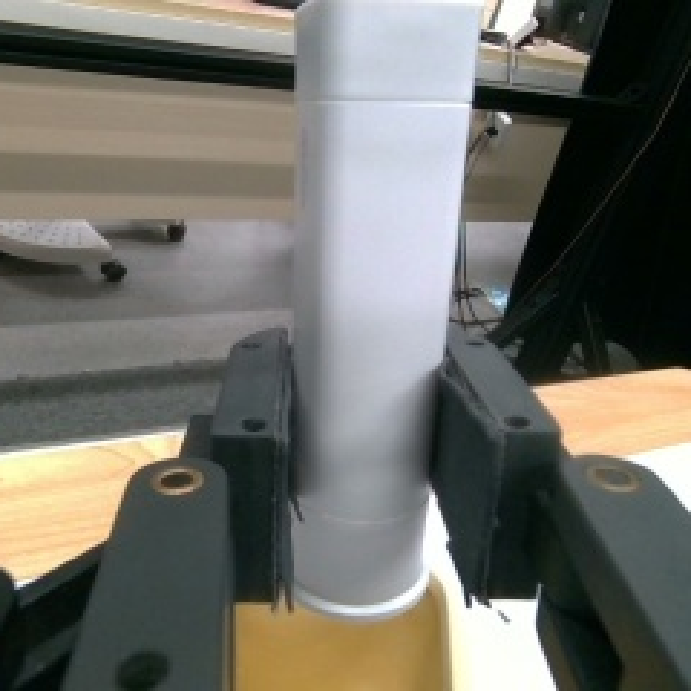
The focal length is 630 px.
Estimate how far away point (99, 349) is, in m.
1.411
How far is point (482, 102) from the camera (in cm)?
104.2
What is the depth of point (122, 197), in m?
1.245
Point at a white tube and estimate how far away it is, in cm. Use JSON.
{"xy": [384, 50], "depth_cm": 7.6}
